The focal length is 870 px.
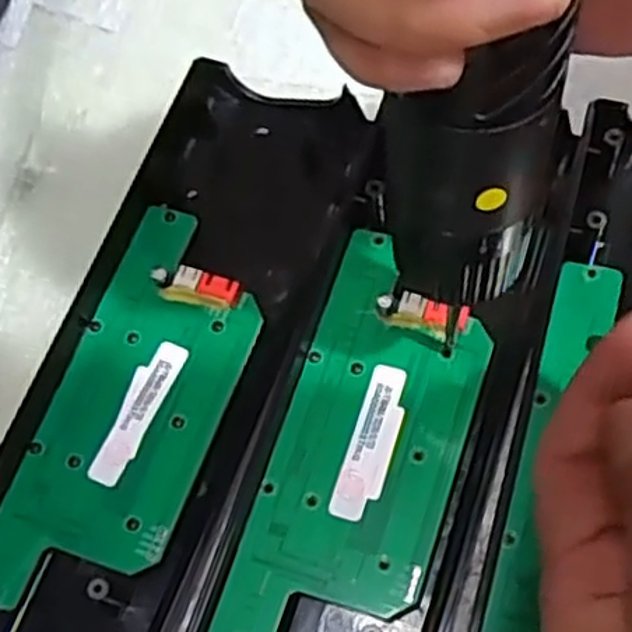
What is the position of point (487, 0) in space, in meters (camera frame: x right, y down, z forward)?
(0.025, -0.044, 0.129)

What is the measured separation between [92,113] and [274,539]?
181 mm

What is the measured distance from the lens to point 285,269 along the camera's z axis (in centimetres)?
28.9

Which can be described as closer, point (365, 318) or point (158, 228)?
point (365, 318)

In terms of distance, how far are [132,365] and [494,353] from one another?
11.5 centimetres

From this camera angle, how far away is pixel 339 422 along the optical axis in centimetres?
26.3

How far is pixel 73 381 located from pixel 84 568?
0.061 meters

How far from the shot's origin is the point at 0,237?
0.323 metres

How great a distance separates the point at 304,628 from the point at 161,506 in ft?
0.185

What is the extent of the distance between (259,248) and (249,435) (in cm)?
6.6

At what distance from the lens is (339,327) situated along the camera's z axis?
10.80 inches

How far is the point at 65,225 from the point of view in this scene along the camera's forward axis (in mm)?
320

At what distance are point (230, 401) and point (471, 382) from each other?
0.250ft

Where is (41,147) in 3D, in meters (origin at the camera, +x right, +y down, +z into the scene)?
(-0.101, -0.061, 0.337)

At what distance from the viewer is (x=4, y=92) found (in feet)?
1.151

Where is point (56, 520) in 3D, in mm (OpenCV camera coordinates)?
(-79, 63, 262)

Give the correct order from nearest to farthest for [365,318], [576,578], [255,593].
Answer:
[576,578]
[255,593]
[365,318]

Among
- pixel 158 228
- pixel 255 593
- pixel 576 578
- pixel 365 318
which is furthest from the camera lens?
pixel 158 228

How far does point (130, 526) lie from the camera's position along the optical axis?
0.843 ft

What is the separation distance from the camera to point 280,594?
0.241 m

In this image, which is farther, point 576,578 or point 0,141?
point 0,141

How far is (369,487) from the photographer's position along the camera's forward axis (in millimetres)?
252

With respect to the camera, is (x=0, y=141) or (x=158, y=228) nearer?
(x=158, y=228)
